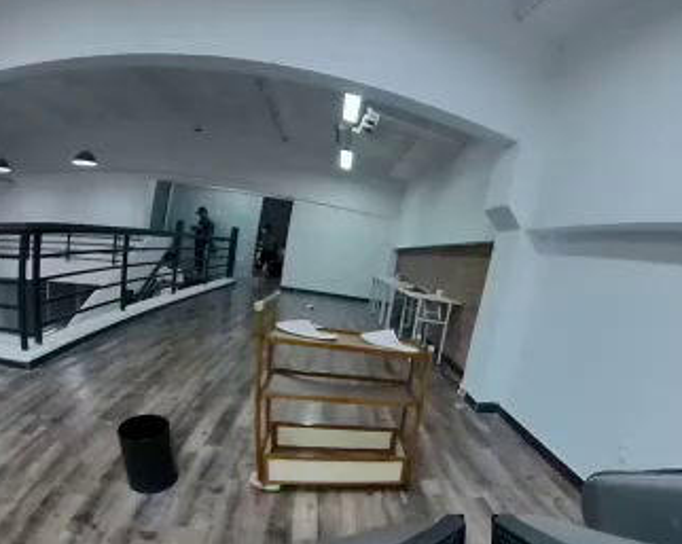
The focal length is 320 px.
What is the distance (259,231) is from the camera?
270.50 inches

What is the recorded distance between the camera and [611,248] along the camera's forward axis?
1416mm

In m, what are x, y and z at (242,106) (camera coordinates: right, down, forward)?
(-1.913, -3.015, 6.241)

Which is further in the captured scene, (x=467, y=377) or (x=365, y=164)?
(x=365, y=164)

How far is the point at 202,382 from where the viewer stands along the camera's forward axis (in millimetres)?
2384

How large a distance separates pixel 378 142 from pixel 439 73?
3.729 meters

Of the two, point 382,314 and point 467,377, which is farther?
point 382,314

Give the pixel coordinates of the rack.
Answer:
[335, 403]

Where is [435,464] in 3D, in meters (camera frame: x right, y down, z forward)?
(0.448, 1.030, 1.477)

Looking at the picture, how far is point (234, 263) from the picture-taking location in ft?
22.431

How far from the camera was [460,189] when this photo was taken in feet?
12.920

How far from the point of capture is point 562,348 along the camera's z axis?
1.631 meters

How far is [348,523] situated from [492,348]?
1.654m

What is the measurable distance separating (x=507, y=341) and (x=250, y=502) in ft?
6.407

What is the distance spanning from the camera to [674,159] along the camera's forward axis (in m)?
0.980

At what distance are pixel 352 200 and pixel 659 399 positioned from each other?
6105 millimetres

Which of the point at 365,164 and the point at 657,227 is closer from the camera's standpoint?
the point at 657,227

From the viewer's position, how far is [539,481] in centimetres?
125.8
